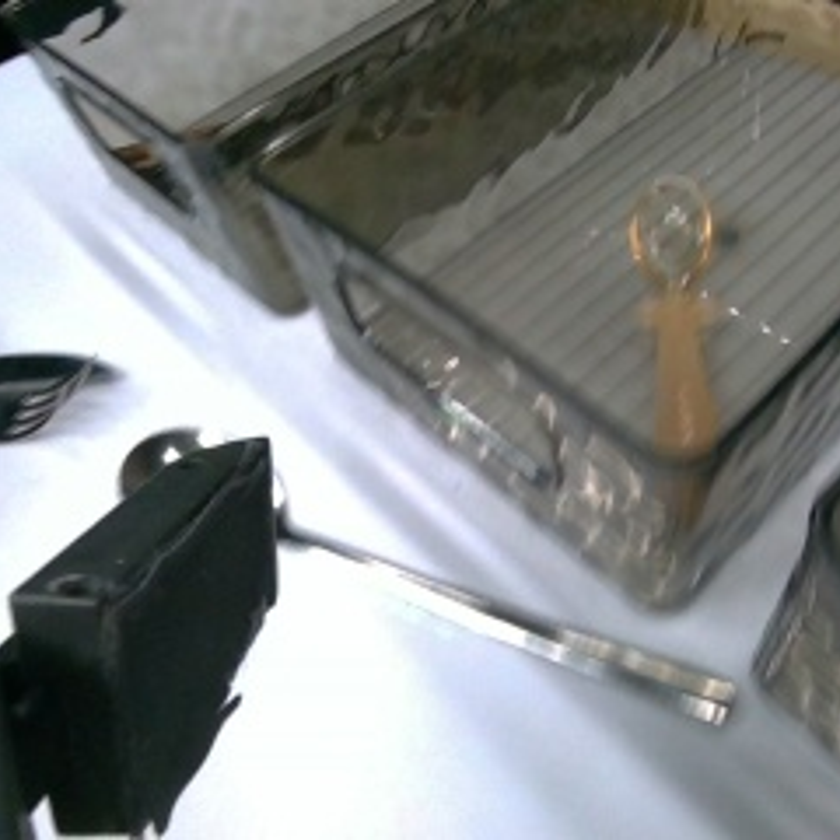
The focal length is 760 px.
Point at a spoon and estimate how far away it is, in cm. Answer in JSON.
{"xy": [673, 211], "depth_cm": 28.7}
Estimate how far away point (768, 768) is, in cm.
17.6
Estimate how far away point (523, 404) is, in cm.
16.9
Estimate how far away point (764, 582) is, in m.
0.200
